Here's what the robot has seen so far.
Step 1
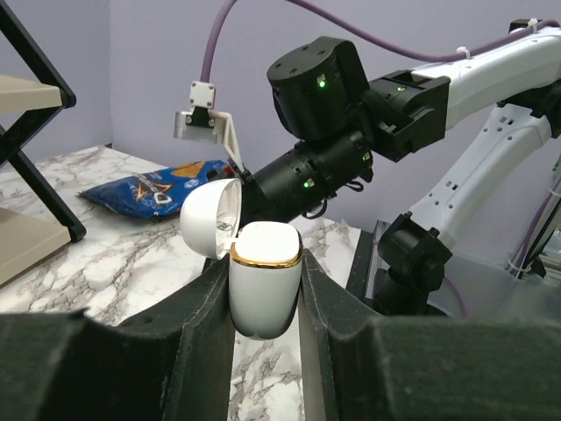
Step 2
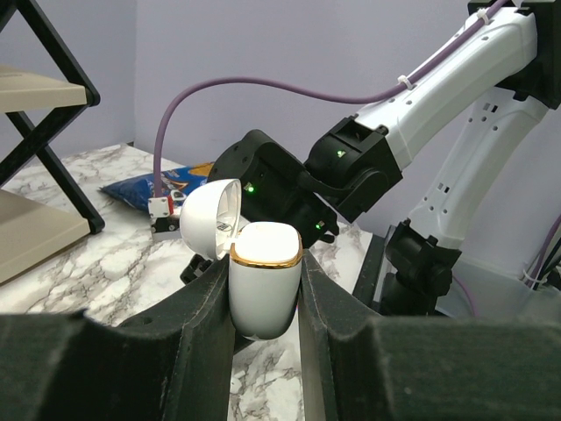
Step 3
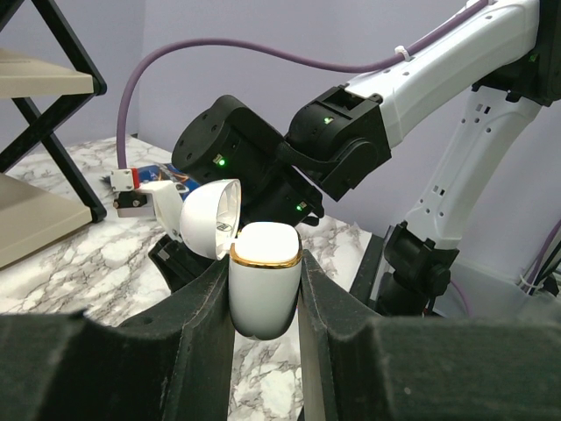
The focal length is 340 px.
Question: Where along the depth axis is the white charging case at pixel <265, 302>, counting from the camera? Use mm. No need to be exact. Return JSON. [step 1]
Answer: {"answer_mm": 98}

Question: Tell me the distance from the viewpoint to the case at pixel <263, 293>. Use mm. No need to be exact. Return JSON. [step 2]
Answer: {"answer_mm": 103}

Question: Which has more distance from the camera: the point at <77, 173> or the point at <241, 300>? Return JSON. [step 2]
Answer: {"answer": "point at <77, 173>"}

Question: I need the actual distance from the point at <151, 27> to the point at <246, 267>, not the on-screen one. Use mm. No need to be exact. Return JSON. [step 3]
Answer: {"answer_mm": 954}

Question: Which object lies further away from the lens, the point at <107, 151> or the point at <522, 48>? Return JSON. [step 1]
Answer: {"answer": "point at <107, 151>"}

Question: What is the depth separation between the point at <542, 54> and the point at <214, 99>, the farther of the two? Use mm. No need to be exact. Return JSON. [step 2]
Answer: {"answer_mm": 514}

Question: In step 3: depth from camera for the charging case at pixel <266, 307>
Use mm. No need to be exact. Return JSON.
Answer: {"answer_mm": 104}

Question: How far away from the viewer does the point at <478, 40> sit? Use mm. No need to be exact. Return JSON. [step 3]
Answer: {"answer_mm": 294}

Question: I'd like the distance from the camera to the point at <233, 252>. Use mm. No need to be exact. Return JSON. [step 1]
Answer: {"answer_mm": 101}

